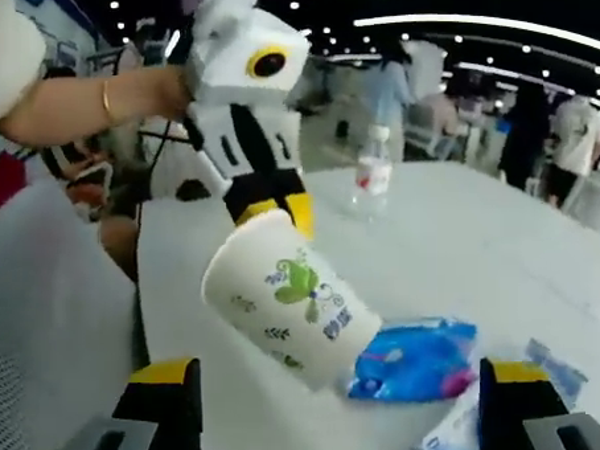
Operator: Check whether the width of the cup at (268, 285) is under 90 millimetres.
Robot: yes
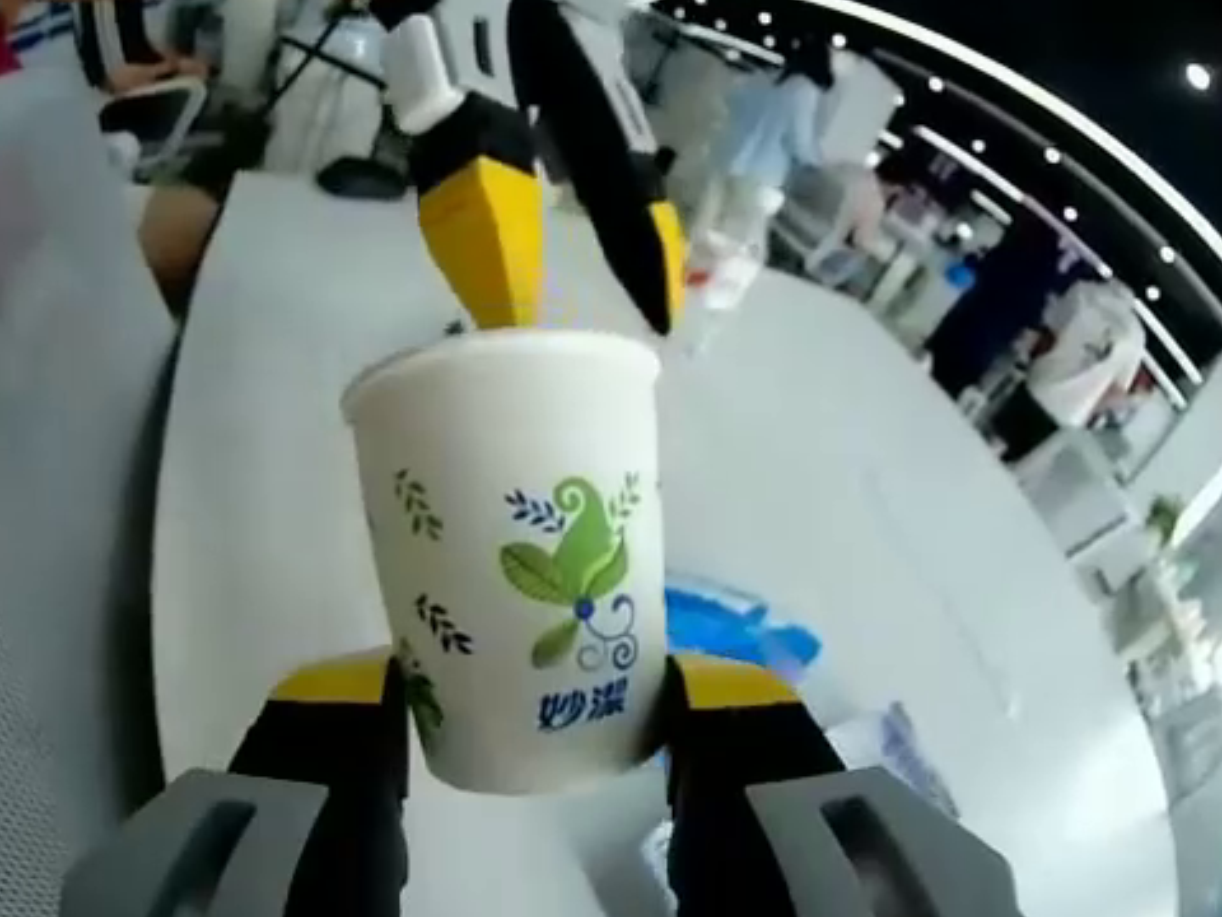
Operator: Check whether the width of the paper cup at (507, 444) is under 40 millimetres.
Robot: no
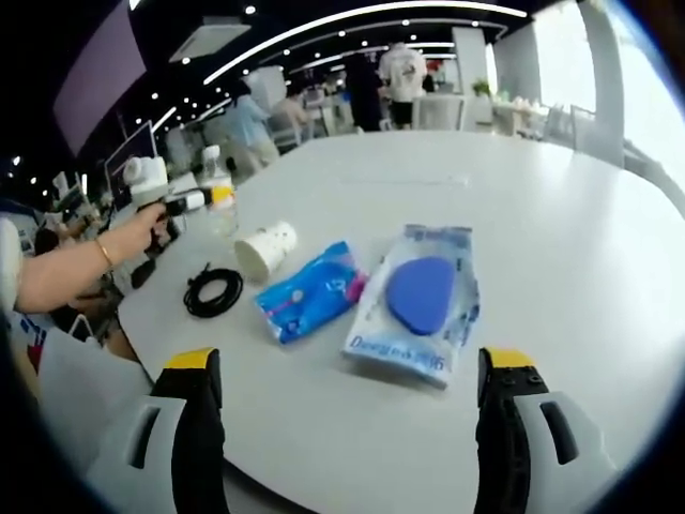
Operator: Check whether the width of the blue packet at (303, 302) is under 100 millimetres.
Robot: yes
